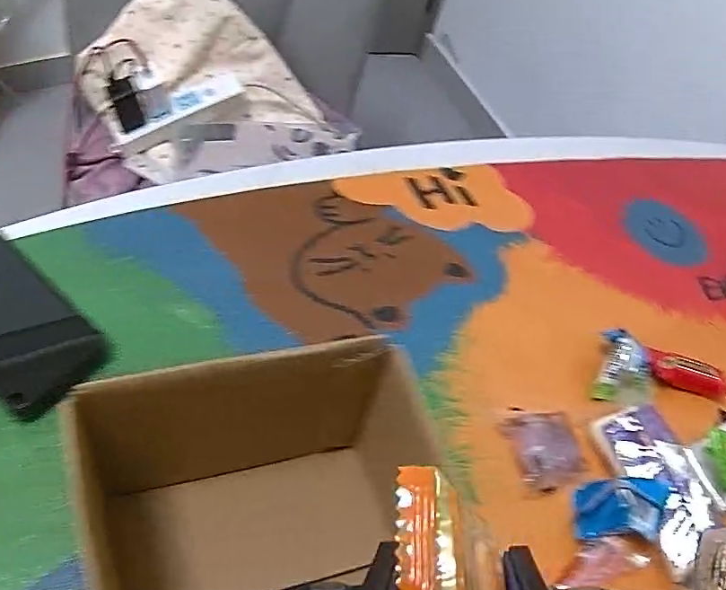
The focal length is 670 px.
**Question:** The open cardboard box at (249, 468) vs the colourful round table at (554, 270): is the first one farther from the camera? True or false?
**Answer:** false

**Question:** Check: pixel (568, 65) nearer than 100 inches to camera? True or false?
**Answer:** true

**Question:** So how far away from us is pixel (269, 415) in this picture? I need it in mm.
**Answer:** 326 millimeters

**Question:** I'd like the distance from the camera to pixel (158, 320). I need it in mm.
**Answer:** 428 millimeters

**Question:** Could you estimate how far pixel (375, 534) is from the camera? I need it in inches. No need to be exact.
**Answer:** 14 inches

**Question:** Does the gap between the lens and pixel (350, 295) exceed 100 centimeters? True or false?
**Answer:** false

